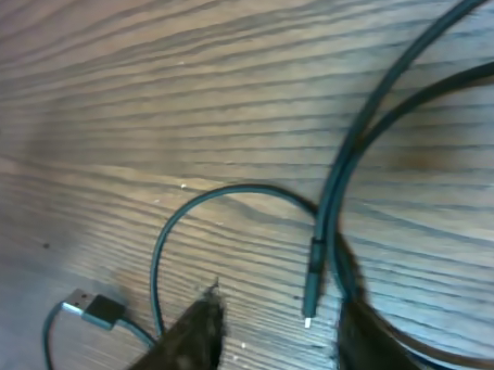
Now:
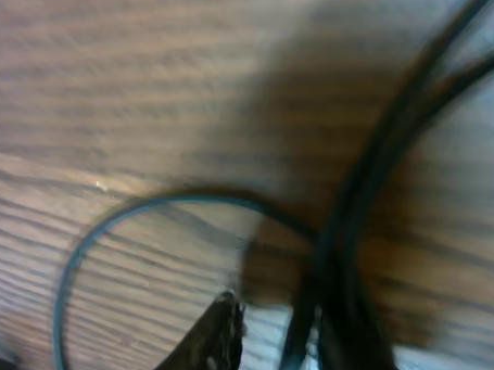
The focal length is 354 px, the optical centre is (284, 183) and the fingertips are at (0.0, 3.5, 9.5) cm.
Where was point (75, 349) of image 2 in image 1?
[164, 294]
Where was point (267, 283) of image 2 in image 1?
[290, 244]
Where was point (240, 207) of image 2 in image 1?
[268, 196]
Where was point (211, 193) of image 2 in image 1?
[250, 188]
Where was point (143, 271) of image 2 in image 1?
[209, 239]
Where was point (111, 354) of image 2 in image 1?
[187, 296]
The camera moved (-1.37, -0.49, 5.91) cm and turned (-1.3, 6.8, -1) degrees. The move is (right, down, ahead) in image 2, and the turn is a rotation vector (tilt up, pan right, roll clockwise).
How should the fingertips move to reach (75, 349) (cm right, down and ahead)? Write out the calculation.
Match in image 1: (164, 294)
Lens distortion: small
Without the rotation = (164, 294) rotated by (1.3, -6.8, 1) degrees = (114, 288)
Shift in y = 288 − 349 = -61 px
Pixels from centre = 288 − 183 = 105 px
Depth = (focal length × move down − pixels from centre × move ahead) / shift = (354 × (-0.49) − 105 × 5.91) / (-61) = (-173.46 − 620.55) / (-61) = -794.01 / (-61) = 13.0 cm
Right of the camera ≈ -7.8 cm
Down from the camera ≈ 6.2 cm
Offset = (right, down, depth) − fingertips = (-7.8, 6.2, 13.0) − (0.0, 3.5, 9.5) = (-7.8, 2.7, 3.5) cm
If I closed now, would that point be between the fingertips? no
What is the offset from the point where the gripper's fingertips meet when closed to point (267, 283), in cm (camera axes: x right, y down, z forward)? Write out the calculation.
Match in image 1: (290, 244)
Lens distortion: small
Without the rotation = (290, 244) rotated by (1.3, -6.8, 1) degrees = (247, 236)
Shift in y = 236 − 283 = -47 px
Pixels from centre = 236 − 183 = 53 px
Depth = (focal length × move down − pixels from centre × move ahead) / shift = (354 × (-0.49) − 53 × 5.91) / (-47) = (-173.46 − 313.23) / (-47) = -486.69 / (-47) = 10.4 cm
Right of the camera = (x − centre x) × depth / focal length = (267 − 284) × 10.4 / 354 = -0.5 cm
Down from the camera = (y − centre y) × depth / focal length = (283 − 183) × 10.4 / 354 = 2.9 cm
Offset = (right, down, depth) − fingertips = (-0.5, 2.9, 10.4) − (0.0, 3.5, 9.5) = (-0.5, -0.6, 0.9) cm
If I closed now, would that point be between the fingertips? maybe
